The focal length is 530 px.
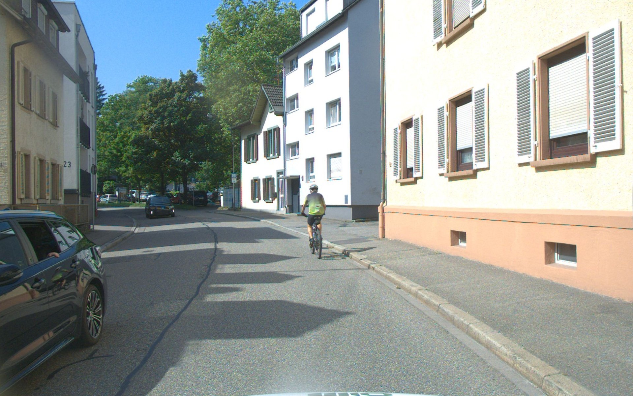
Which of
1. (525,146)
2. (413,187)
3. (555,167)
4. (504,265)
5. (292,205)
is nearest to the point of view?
(555,167)

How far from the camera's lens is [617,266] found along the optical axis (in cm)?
658

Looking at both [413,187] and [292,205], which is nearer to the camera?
[413,187]

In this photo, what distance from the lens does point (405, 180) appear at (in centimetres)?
1466

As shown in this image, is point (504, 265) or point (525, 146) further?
point (504, 265)

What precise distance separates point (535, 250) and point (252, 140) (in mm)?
35351

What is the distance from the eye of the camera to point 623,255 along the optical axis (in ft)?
21.4

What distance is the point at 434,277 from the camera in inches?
356

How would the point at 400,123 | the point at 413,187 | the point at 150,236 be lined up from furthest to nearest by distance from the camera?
the point at 150,236, the point at 400,123, the point at 413,187

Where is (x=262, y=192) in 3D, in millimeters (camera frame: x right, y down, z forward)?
(-4469, -142, 40124)

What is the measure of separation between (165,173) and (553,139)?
64.8 m

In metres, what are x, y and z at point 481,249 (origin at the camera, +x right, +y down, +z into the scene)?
(3.06, 1.00, 10.19)

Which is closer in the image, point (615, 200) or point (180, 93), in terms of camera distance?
point (615, 200)

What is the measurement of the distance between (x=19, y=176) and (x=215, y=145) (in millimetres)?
39391

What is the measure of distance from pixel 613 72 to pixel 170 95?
53.2 metres

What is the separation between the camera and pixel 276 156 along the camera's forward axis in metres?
37.4

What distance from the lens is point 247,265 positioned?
11.8 meters

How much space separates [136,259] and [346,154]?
1594cm

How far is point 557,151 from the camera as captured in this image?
26.9ft

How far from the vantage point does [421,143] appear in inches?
528

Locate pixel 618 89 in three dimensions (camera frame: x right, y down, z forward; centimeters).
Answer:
(366, -123, 654)

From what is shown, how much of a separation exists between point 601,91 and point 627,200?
4.52 ft

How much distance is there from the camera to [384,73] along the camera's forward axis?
16748 millimetres
